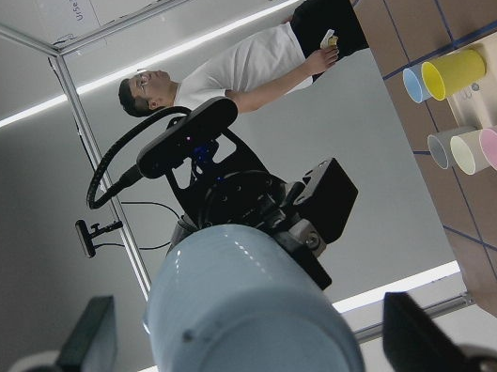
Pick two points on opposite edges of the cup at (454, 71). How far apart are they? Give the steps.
Real span ≈ 6.3 cm
Endpoints: (446, 55), (462, 87)
Span in pixels = √((462 - 446)² + (87 - 55)²) = 36 px
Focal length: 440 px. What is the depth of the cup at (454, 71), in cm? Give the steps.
Distance from the camera = focal length · real span / span in pixels = 440 · 6.3 / 36 = 77.0 cm
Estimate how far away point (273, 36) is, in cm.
183.5
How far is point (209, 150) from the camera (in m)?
0.336
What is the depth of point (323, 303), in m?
0.128
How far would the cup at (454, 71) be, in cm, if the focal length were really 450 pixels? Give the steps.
Distance from the camera = focal length · real span / span in pixels = 450 · 6.3 / 36 = 78.8 cm
